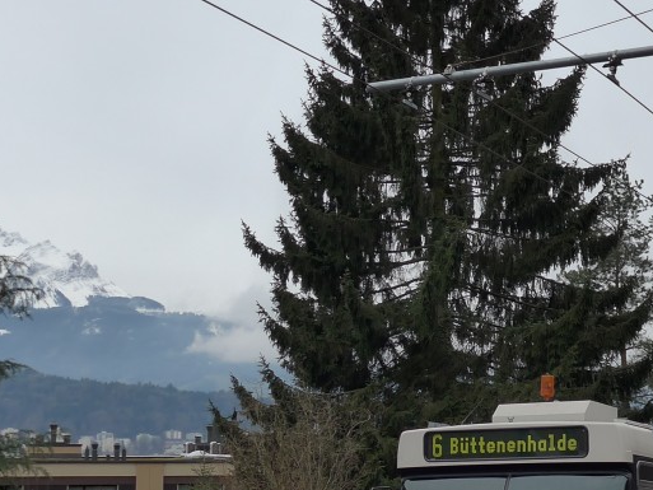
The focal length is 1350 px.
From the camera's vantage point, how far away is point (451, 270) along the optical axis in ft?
104

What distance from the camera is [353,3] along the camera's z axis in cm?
3420

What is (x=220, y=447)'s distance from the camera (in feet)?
104

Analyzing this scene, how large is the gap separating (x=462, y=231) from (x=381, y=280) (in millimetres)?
2704

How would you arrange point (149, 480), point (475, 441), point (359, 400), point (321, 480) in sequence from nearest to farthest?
point (475, 441)
point (321, 480)
point (359, 400)
point (149, 480)

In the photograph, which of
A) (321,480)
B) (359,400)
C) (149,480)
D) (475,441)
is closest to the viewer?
(475,441)

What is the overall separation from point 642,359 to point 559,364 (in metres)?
2.91

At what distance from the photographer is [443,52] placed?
112 feet

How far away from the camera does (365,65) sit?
33634mm

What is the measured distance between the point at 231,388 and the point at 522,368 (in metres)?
7.03

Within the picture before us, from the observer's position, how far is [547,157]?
106ft

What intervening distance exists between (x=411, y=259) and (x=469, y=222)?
184 centimetres

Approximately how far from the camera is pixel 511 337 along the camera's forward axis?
31.0m

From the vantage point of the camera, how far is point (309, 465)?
84.7 feet

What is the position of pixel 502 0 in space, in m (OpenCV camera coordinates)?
(4.44, -6.18, 34.05)

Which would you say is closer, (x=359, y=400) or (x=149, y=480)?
(x=359, y=400)

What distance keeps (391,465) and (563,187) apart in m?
7.90

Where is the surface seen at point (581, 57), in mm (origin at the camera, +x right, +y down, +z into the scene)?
(2249, -1661, 11832)

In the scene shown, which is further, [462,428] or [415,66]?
[415,66]

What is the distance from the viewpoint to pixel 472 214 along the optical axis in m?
33.2

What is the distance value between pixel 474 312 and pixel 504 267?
1.58m

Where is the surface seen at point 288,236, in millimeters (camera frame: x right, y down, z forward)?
(-910, -215, 33486)
